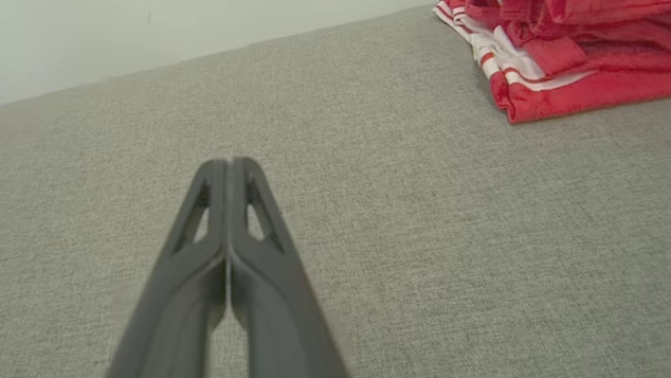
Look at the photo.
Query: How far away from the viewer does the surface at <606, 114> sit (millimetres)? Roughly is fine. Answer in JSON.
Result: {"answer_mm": 295}
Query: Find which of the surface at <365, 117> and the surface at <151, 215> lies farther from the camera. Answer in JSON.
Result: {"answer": "surface at <365, 117>"}
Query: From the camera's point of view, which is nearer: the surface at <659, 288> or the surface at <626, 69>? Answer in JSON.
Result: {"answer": "surface at <659, 288>"}
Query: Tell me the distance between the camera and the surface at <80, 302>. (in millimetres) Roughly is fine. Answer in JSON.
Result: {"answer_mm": 233}
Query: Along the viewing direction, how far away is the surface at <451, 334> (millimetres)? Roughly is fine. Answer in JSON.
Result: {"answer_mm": 207}
